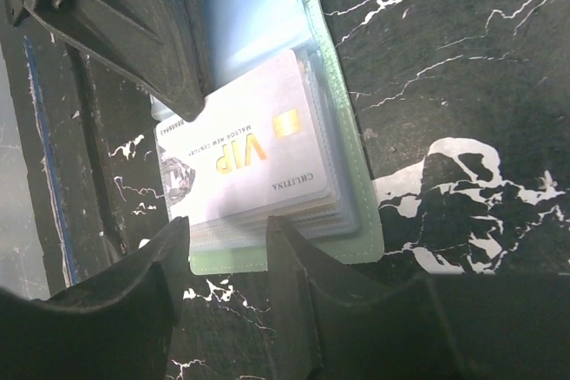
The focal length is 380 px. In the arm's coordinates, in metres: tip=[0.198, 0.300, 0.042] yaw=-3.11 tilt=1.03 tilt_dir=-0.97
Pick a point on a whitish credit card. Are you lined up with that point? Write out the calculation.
Whitish credit card: at (243, 163)
Going straight down, the gripper lands at: (248, 219)
Offset right in the image ≈ -0.002 m
Offset up in the image ≈ 0.024 m
Image right, in the arm's axes = (cos(yaw), sin(yaw)) = (cos(-3.11), sin(-3.11)) = (-1.000, -0.032)
Image up, in the arm's axes = (-sin(yaw), cos(yaw)) = (0.032, -1.000)
Move = offset right · image right + offset up · image up = -0.002 · (-1.000, -0.032) + 0.024 · (0.032, -1.000) = (0.003, -0.024) m
New position = tip + move = (0.198, 0.300) + (0.003, -0.024) = (0.201, 0.276) m
Length of the move = √(0.003² + (-0.024)²) = 0.024 m
Lined up (within 0.02 m)? 0.024 ≥ 0.02, so no
